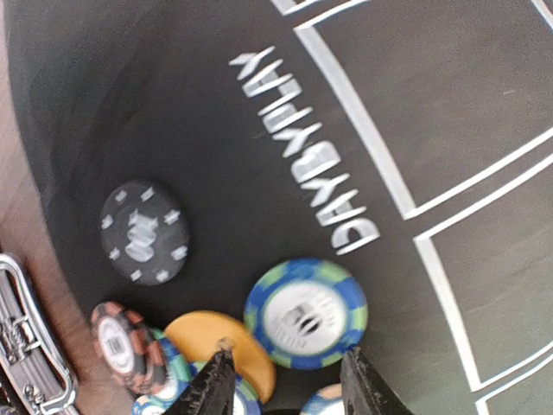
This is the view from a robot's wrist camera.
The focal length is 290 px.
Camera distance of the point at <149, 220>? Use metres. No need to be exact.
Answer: 0.09 m from the camera.
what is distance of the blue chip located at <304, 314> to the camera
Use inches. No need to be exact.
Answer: Approximately 4 in.
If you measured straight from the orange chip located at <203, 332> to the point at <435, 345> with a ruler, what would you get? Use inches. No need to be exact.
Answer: They're about 3 in apart.
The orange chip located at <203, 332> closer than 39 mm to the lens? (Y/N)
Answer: N.
